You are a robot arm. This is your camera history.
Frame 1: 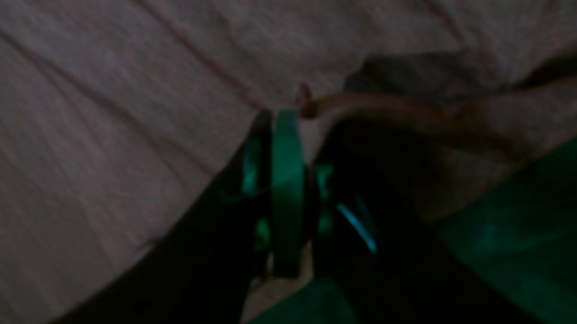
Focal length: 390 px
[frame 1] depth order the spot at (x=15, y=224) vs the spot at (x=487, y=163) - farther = The spot at (x=15, y=224).
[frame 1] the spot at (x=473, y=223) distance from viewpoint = 13.4cm.
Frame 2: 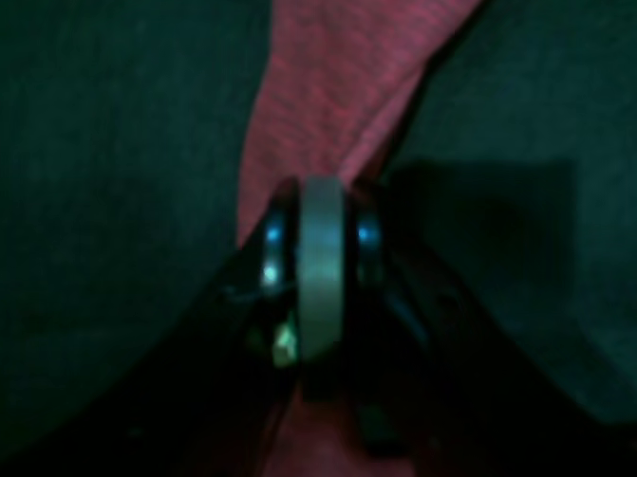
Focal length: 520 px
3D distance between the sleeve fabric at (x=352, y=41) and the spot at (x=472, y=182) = 4.0cm.
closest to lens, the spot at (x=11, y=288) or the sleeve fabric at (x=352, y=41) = The sleeve fabric at (x=352, y=41).
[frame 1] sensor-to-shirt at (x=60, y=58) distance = 19.7cm.
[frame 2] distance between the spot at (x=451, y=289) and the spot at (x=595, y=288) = 5.2cm.
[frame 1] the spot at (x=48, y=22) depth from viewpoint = 18.9cm.
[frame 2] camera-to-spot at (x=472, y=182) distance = 11.5cm.
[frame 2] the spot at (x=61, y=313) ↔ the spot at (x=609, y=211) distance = 13.9cm.
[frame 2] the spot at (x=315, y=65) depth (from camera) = 11.2cm.
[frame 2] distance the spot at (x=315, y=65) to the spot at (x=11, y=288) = 10.4cm.
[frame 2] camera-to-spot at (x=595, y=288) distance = 11.2cm.
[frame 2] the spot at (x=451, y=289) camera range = 7.9cm.
